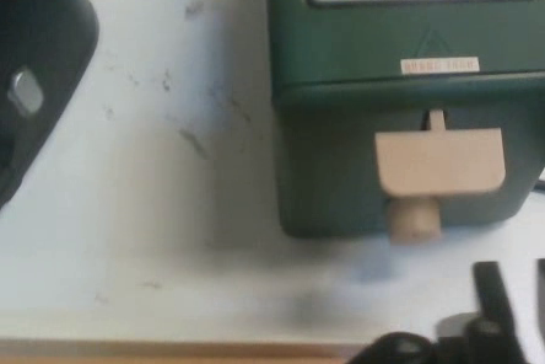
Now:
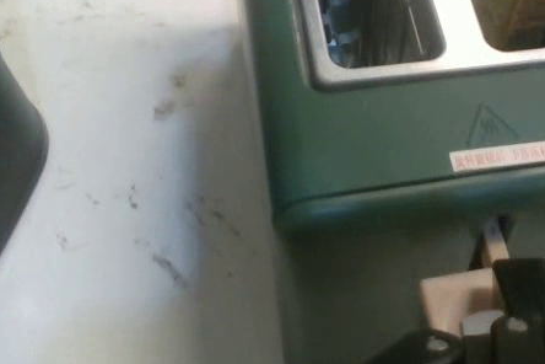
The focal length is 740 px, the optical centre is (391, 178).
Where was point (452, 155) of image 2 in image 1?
[402, 62]
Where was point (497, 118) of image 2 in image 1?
[440, 38]
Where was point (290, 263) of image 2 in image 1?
[283, 131]
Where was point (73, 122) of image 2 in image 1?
[118, 14]
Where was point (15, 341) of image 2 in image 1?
[71, 184]
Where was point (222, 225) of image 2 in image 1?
[237, 110]
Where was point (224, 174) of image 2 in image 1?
[240, 68]
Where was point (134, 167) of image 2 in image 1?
[167, 56]
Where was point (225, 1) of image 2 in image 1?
out of view
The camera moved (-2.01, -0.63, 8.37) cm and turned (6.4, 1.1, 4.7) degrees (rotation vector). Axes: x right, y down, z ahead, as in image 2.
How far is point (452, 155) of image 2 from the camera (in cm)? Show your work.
Same point in image 1: (402, 62)
Lens distortion: small
With the camera's turn undone = (402, 62) rotated by (-6.4, -1.1, -4.7) degrees = (382, 146)
Shift in x = 382 - 452 = -70 px
Pixels from centre = 382 - 391 = -9 px
Depth = (focal length * move right - pixels from centre * move ahead) / shift = (740 * (-2.01) - (-9) * 8.37) / (-70) = (-1487.4 - (-75.33)) / (-70) = -1412.07 / (-70) = 20.2 cm
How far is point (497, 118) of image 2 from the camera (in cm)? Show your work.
Same point in image 1: (440, 38)
Lens distortion: small
With the camera's turn undone = (440, 38) rotated by (-6.4, -1.1, -4.7) degrees = (417, 119)
Shift in x = 417 - 497 = -80 px
Pixels from centre = 417 - 391 = 26 px
Depth = (focal length * move right - pixels from centre * move ahead) / shift = (740 * (-2.01) - 26 * 8.37) / (-80) = (-1487.4 - 217.62) / (-80) = -1705.02 / (-80) = 21.3 cm
